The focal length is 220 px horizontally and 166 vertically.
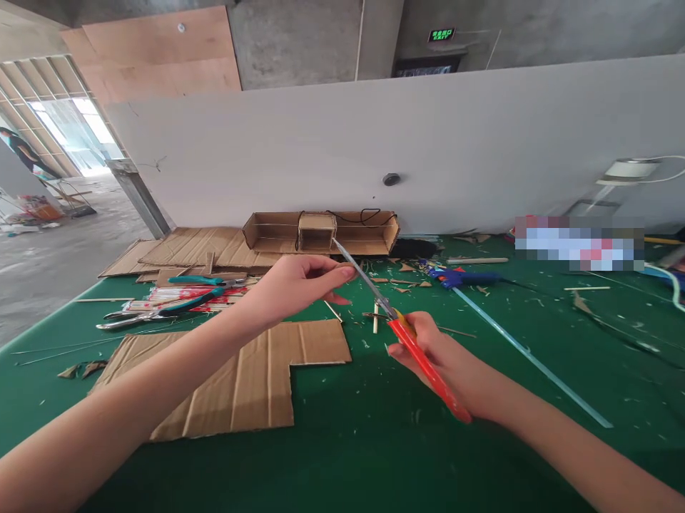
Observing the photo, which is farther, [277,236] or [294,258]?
[277,236]

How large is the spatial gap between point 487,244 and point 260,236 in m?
0.554

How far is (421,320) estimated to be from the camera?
10.54 inches

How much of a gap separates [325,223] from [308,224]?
34 millimetres

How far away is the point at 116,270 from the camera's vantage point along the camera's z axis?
41.2cm

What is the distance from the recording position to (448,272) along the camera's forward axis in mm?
468

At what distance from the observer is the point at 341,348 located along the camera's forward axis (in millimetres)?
308

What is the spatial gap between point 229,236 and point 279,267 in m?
0.398

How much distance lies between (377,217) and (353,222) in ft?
0.165

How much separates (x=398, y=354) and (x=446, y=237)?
0.519 m

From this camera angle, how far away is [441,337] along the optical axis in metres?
0.252

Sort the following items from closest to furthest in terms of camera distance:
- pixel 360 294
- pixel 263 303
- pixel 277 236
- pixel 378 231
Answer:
pixel 263 303
pixel 360 294
pixel 277 236
pixel 378 231

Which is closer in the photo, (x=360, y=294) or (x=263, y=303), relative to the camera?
(x=263, y=303)

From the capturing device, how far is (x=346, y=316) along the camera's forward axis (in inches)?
14.55

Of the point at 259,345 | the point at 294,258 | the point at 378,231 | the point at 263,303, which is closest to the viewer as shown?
the point at 263,303

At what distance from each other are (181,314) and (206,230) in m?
0.328

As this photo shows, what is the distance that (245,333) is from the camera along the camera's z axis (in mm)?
177

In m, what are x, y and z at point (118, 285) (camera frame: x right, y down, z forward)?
(-0.473, 0.083, 0.390)

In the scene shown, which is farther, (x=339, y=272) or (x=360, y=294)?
(x=360, y=294)

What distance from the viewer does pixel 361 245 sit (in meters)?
0.522

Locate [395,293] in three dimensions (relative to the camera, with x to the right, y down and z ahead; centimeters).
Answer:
(9.3, 8.9, 43.5)

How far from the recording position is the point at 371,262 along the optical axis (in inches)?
20.75

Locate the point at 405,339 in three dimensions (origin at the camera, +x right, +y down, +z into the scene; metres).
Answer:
(0.056, 0.101, 0.222)
